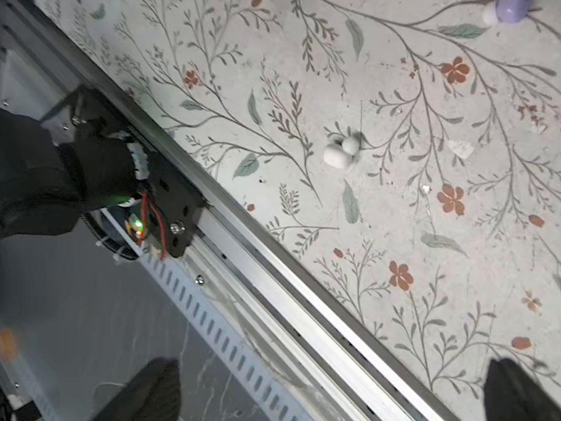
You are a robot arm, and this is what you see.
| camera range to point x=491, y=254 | 240 mm |
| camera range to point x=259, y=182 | 345 mm |
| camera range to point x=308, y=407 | 362 mm |
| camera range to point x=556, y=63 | 194 mm |
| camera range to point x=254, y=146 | 340 mm |
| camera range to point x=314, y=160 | 306 mm |
